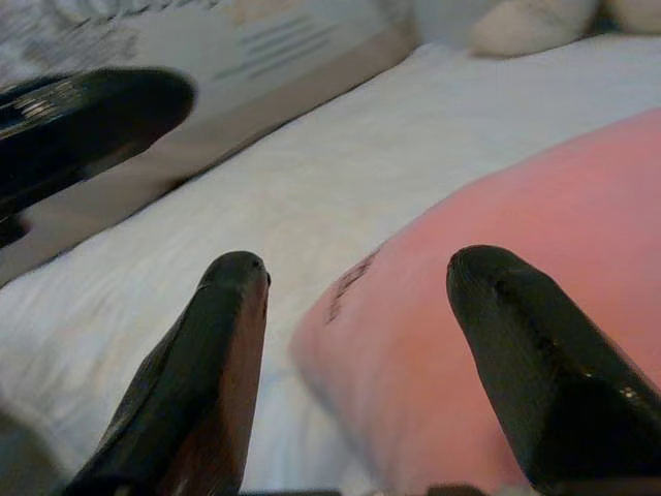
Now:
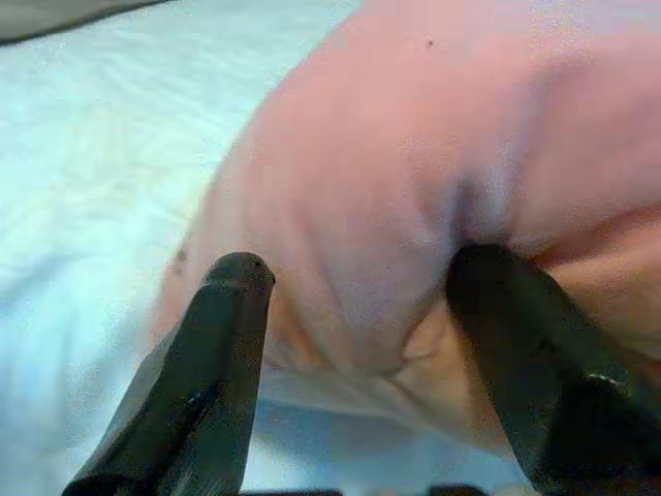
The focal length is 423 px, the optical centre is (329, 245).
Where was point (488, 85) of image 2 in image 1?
out of view
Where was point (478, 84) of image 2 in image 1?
out of view
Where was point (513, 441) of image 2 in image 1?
on the gripper
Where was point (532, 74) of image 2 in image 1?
out of view
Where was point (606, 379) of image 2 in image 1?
on the gripper
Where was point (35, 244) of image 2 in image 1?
hidden
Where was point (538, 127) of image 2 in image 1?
out of view
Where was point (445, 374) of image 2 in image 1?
out of view
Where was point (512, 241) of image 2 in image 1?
out of view
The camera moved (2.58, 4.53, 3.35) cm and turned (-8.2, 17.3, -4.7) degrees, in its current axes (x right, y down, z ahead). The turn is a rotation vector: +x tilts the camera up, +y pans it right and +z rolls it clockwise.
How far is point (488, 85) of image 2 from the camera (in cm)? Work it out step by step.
In image 1: out of view, so can't triangulate
Estimated depth ≈ 7.7 cm
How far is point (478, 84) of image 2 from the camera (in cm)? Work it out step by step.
In image 1: out of view, so can't triangulate
Estimated depth ≈ 7.8 cm
